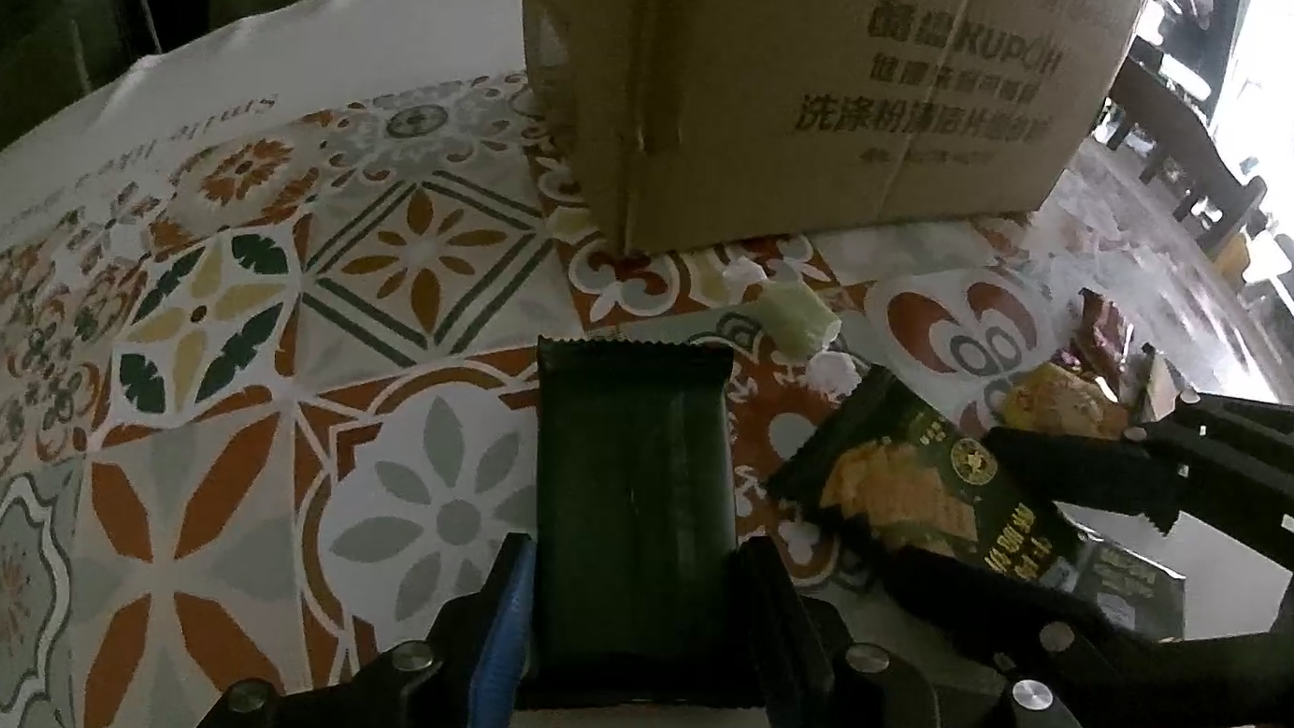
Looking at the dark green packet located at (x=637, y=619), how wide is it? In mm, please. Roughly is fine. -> Probably around 44mm.
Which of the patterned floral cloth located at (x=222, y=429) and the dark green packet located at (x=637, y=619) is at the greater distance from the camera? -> I think the patterned floral cloth.
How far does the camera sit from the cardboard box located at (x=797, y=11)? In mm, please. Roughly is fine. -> The depth is 115mm.
